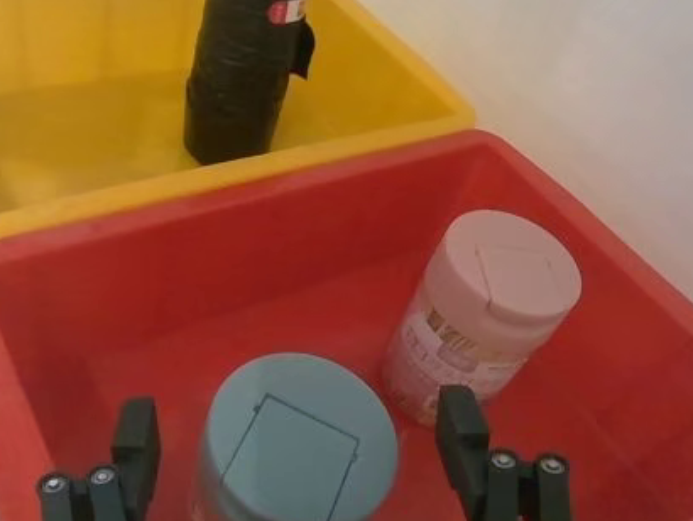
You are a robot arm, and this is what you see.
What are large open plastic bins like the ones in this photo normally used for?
Storing or sorting items
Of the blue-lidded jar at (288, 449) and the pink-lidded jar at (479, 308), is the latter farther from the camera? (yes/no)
yes
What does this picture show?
A gripper is over a red bin holding two lidded containers, one blue-topped and one pink-topped, with a yellow bin holding a black-wrapped object behind it.
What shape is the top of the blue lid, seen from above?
Round
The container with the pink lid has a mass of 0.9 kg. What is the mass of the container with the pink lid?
0.9 kg
